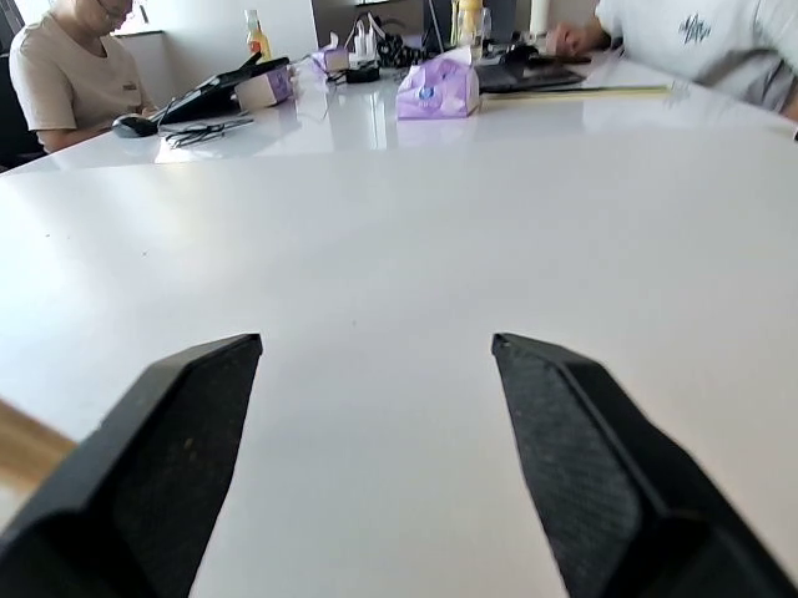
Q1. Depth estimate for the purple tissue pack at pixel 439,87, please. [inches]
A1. 22.6 inches

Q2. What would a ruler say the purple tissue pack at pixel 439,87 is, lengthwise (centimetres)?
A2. 12.6 centimetres

